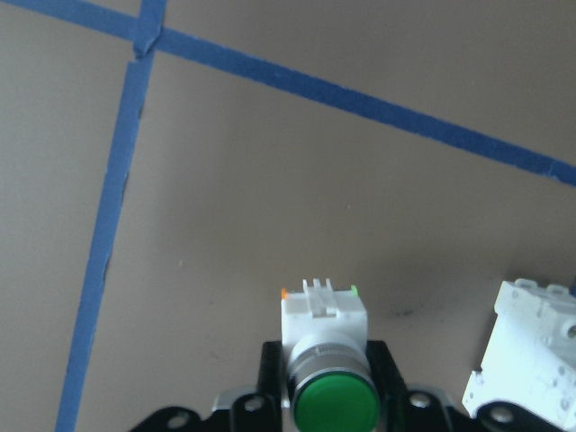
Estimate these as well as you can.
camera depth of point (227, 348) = 0.21 m
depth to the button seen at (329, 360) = 0.13 m
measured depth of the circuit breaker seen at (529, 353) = 0.18 m
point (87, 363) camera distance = 0.21 m
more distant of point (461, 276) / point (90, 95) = Point (461, 276)
